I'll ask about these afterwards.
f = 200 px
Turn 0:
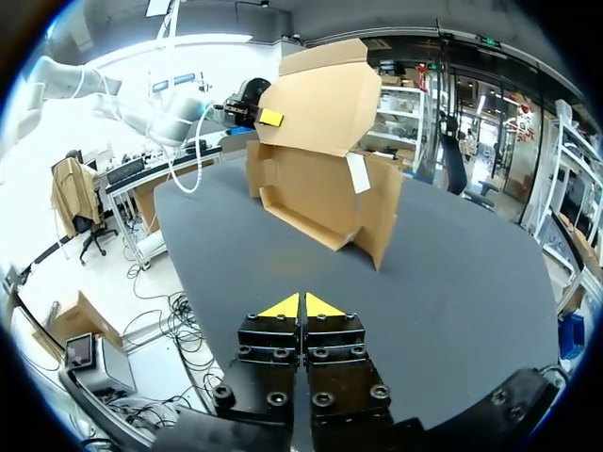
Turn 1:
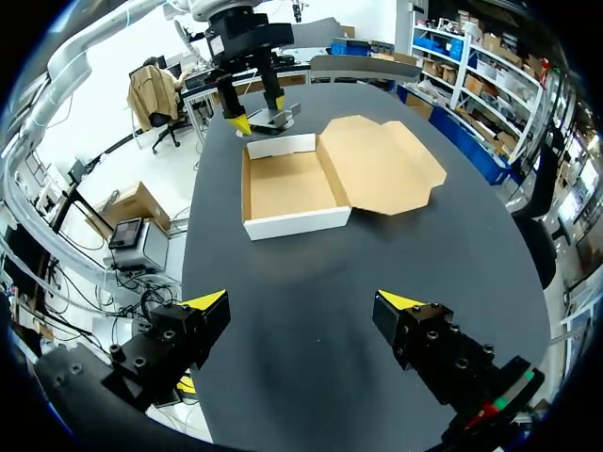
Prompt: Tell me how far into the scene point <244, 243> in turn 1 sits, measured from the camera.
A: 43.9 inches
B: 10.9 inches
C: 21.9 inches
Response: B

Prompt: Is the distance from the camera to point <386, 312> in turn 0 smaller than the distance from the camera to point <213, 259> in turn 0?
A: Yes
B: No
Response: A

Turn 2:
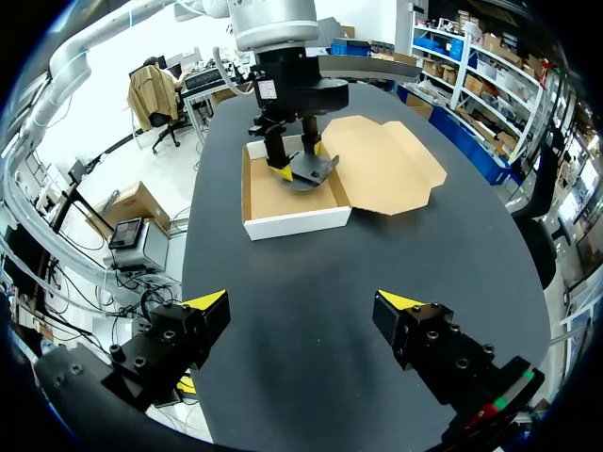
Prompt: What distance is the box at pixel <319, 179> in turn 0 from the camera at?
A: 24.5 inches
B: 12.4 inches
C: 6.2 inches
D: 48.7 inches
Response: B

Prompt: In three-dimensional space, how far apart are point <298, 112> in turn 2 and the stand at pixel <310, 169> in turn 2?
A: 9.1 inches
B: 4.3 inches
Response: B

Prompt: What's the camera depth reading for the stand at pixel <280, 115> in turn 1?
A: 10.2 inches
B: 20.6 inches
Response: A

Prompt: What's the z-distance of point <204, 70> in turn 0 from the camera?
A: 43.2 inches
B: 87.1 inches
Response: B

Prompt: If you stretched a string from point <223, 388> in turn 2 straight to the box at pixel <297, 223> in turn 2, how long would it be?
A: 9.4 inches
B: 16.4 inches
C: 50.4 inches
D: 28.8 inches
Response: A

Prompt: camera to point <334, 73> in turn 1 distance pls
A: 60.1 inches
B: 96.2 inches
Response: A

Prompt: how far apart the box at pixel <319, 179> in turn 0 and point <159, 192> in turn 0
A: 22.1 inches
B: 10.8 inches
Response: A

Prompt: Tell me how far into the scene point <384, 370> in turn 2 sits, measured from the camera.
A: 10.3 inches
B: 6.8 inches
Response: B

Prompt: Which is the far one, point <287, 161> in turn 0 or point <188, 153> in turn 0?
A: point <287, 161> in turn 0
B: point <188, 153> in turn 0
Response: B

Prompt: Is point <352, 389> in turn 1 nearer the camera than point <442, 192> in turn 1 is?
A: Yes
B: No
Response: A

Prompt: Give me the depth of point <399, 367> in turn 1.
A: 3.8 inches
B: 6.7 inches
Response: B

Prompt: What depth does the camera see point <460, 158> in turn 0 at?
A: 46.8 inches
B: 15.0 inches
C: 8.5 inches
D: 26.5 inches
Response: A

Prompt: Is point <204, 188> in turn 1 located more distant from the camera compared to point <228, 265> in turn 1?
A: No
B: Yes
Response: B

